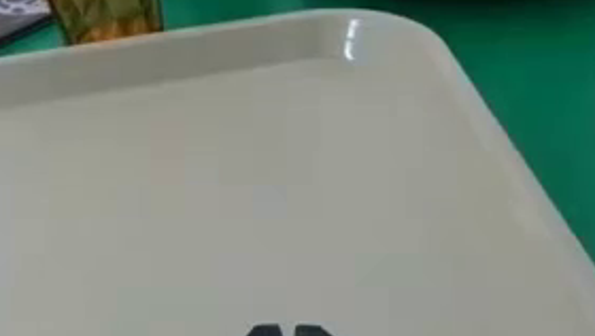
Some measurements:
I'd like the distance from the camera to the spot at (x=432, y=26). 42.7cm
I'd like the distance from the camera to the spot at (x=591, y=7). 42.5cm
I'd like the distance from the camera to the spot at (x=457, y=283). 24.9cm
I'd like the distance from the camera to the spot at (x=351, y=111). 34.9cm
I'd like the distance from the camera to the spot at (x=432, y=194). 29.0cm
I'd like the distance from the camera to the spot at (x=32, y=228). 29.4cm
